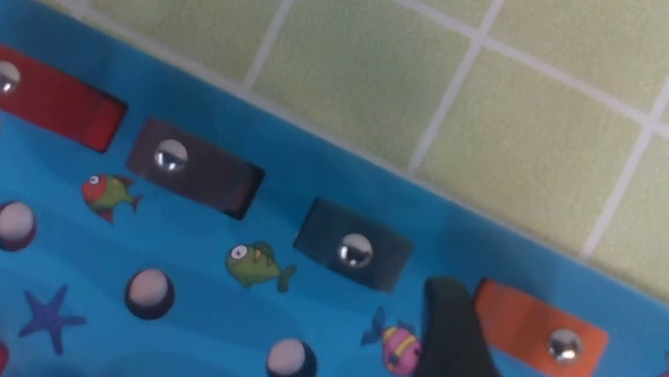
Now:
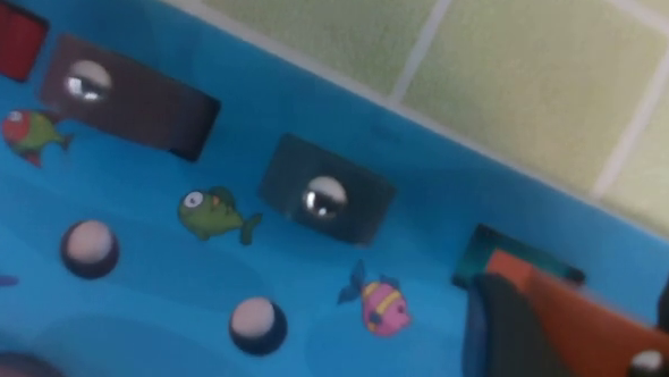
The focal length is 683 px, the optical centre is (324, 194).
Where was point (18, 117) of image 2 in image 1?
[97, 180]
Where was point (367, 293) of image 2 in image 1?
[387, 336]
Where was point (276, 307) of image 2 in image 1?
[307, 347]
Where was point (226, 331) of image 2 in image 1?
[263, 368]
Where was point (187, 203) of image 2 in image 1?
[234, 255]
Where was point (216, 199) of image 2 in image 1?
[257, 252]
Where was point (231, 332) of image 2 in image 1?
[268, 369]
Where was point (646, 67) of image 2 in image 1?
[622, 148]
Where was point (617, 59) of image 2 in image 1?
[597, 142]
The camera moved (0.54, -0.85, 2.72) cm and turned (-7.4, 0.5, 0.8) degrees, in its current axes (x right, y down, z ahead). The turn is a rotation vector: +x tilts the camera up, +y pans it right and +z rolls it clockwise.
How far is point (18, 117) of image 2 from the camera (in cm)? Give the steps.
In image 1: (97, 180)
Lens distortion: small
With the camera's turn undone = (97, 180) rotated by (7.4, -0.5, -0.8) degrees = (87, 94)
Disparity in x = 87 - 18 = 69 px
Pixels from centre = 87 - 324 = -237 px
Depth = (focal length * move right - pixels from centre * move ahead) / disparity = (683 * 0.54 - (-237) * 2.72) / 69 = (368.82 - (-644.64)) / 69 = 1013.46 / 69 = 14.7 cm
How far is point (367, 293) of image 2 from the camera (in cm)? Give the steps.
In image 1: (387, 336)
Lens distortion: small
With the camera's turn undone = (387, 336) rotated by (7.4, -0.5, -0.8) degrees = (381, 245)
Disparity in y = 245 - 293 = -48 px
Pixels from centre = 245 - 194 = 51 px
Depth = (focal length * move down - pixels from centre * move ahead) / disparity = (683 * (-0.85) - 51 * 2.72) / (-48) = (-580.55 - 138.72) / (-48) = -719.27 / (-48) = 15.0 cm
